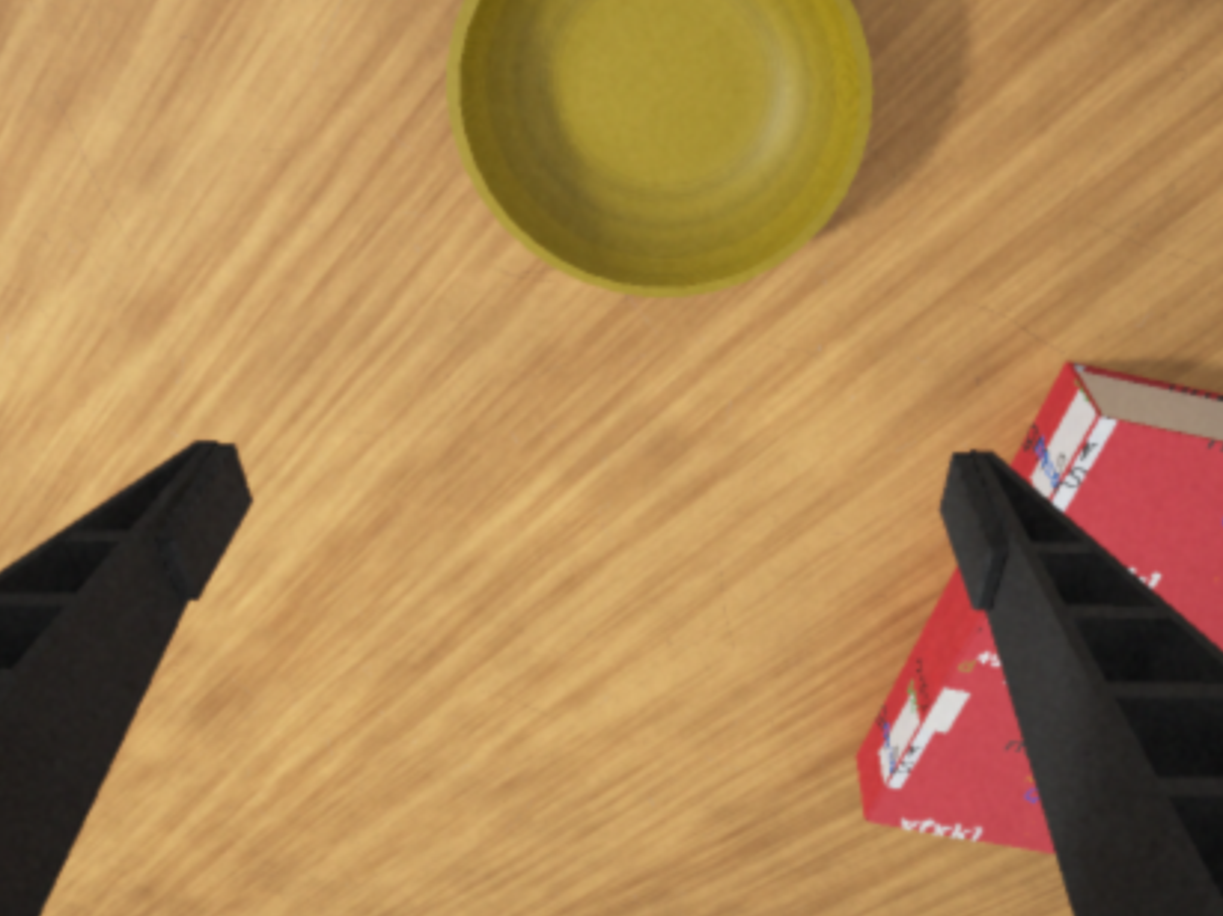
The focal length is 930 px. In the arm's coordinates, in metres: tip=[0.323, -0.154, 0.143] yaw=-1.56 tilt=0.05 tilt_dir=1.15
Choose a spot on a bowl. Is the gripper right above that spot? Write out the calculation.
Bowl: at (659, 87)
Going straight down, the gripper lands at: (658, 130)
Error right in the image ≈ 0.000 m
Error up in the image ≈ 0.012 m
Image right, in the arm's axes = (cos(yaw), sin(yaw)) = (cos(-1.56), sin(-1.56)) = (0.011, -1.000)
Image up, in the arm's axes = (-sin(yaw), cos(yaw)) = (1.000, 0.011)
Move = error right * image right + error up * image up = 0.000 * (0.011, -1.000) + 0.012 * (1.000, 0.011) = (0.012, 0.000) m
Goal = tip + move = (0.323, -0.154) + (0.012, 0.000) = (0.335, -0.154) m
Length of the move = sqrt(0.012^2 + 0.000^2) = 0.012 m
Lined up (within 0.02 m)? 0.012 < 0.02, so yes
